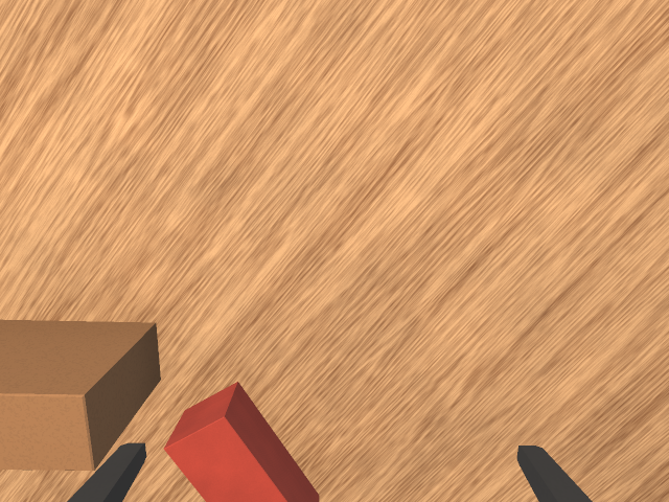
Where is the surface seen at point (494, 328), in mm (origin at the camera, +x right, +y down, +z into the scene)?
(110, 53, 283)

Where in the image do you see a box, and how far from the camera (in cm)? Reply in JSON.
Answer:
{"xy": [71, 389], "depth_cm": 20.0}

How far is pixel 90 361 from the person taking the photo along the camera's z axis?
0.226 metres

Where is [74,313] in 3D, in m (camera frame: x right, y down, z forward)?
(-0.174, 0.042, 0.276)

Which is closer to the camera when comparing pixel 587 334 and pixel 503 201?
pixel 503 201

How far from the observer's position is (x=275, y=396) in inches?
11.55

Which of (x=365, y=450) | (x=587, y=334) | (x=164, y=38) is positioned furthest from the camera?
(x=365, y=450)

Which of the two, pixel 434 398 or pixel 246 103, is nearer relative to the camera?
pixel 246 103

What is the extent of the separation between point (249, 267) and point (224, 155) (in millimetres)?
72

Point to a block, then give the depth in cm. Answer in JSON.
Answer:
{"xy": [235, 453], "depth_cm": 25.7}

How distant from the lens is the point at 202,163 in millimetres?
254

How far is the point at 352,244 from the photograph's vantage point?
10.52 inches

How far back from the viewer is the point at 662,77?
9.66 inches

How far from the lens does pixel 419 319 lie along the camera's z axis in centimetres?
28.0

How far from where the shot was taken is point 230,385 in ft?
0.954

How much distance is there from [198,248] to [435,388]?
0.624 ft

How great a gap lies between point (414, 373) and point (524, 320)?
0.083 metres

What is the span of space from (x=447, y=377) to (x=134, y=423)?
227 millimetres

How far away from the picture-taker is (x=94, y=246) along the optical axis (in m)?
0.265
